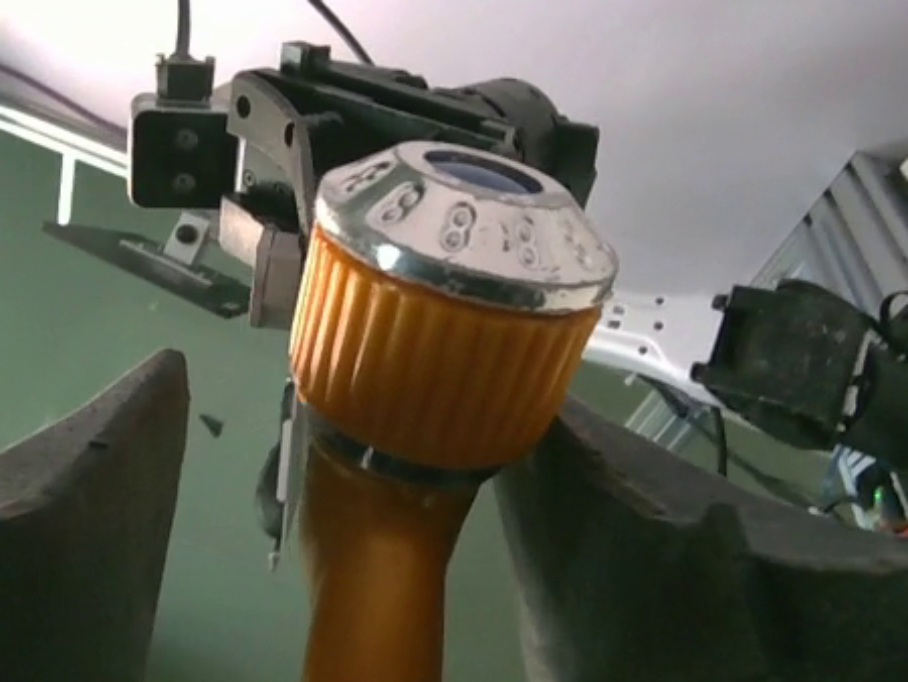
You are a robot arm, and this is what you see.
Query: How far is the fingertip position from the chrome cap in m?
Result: 0.06 metres.
